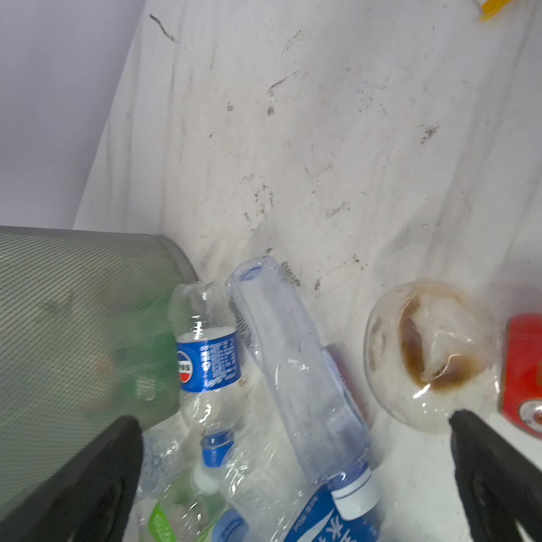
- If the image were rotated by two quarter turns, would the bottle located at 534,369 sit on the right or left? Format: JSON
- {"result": "left"}
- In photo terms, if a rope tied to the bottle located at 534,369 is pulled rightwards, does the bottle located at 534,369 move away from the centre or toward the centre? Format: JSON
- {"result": "away from the centre"}
